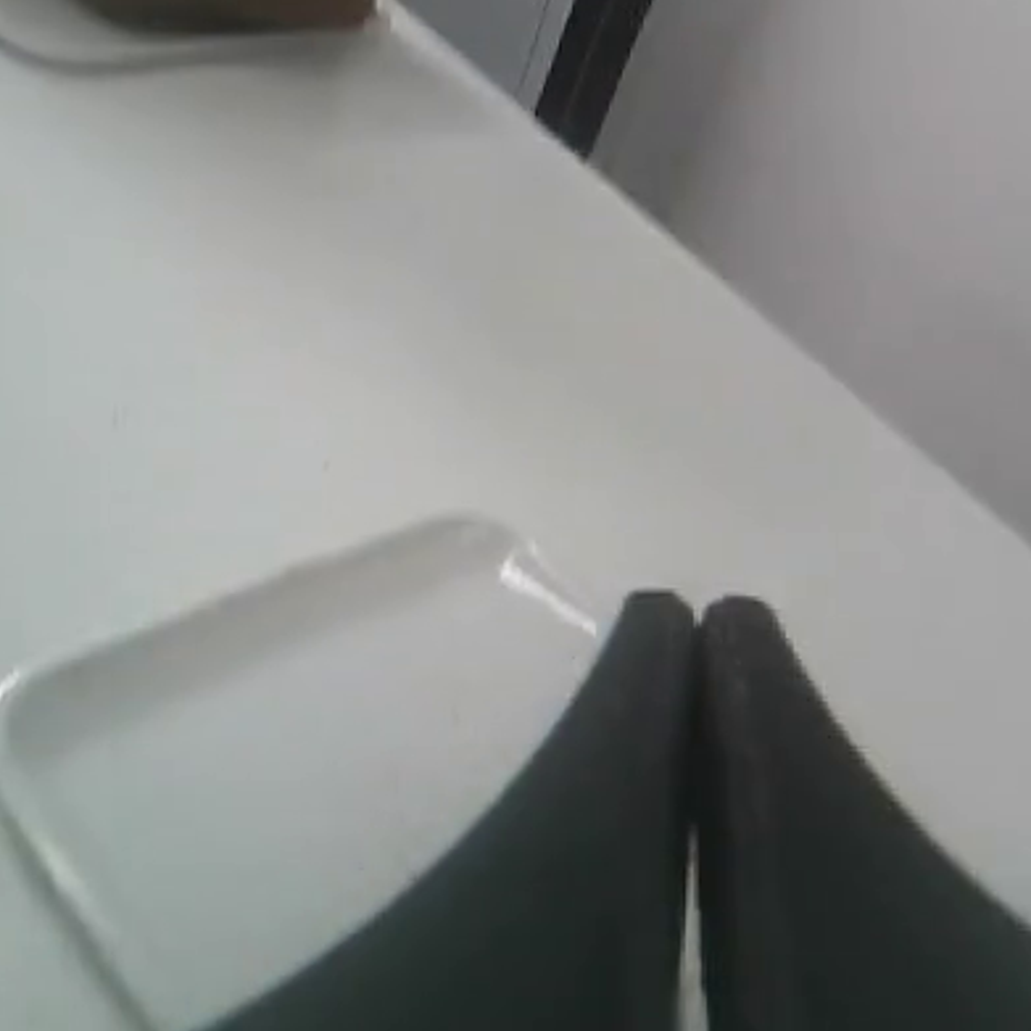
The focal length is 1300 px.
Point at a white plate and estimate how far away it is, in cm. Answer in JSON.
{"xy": [235, 776], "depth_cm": 36.7}
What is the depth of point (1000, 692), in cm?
53.0
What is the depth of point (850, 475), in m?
0.619
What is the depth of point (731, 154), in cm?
127.9
